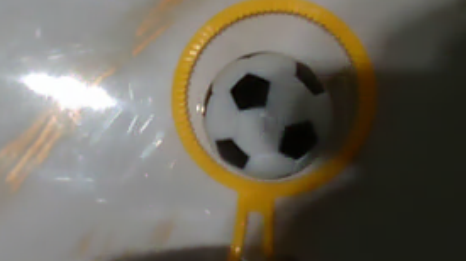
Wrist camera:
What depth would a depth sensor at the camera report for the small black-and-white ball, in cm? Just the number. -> 19.7
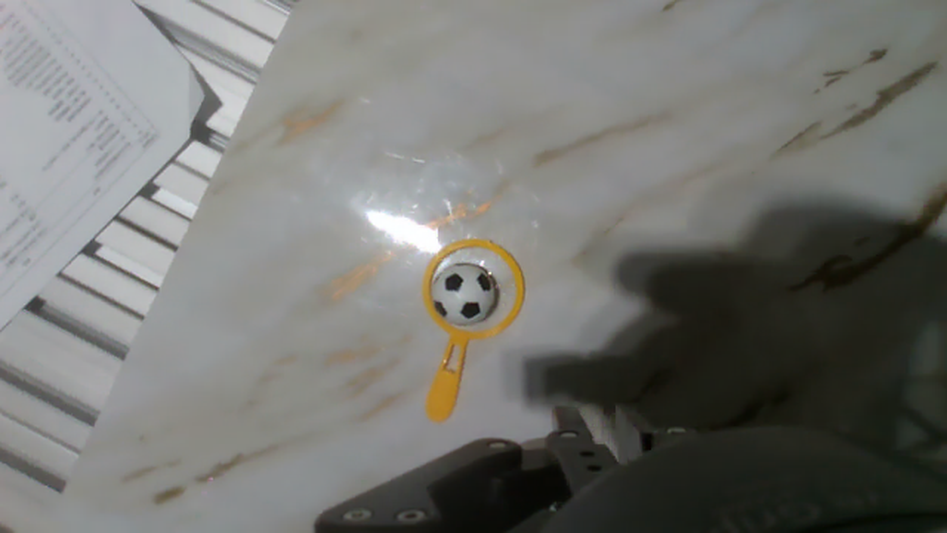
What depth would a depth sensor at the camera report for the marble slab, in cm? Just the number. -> 39.3
